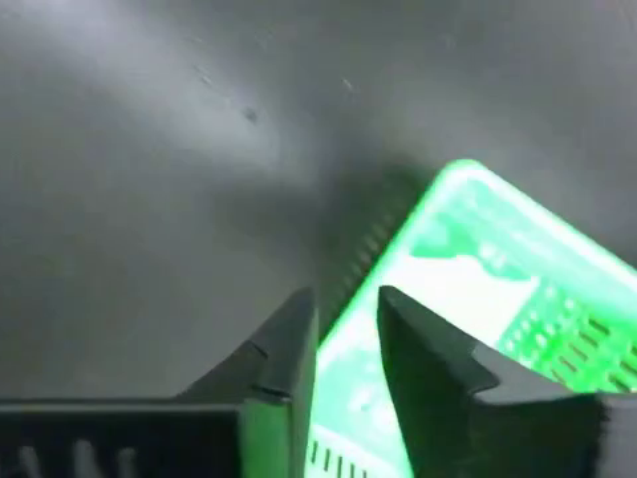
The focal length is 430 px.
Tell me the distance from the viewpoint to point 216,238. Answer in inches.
8.2 inches.
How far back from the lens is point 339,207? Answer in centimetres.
20.1 centimetres.
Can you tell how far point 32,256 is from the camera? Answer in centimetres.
21.5 centimetres.
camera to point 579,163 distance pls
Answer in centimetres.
19.1 centimetres.
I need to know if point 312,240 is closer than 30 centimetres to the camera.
Yes.
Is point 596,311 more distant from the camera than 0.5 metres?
No.
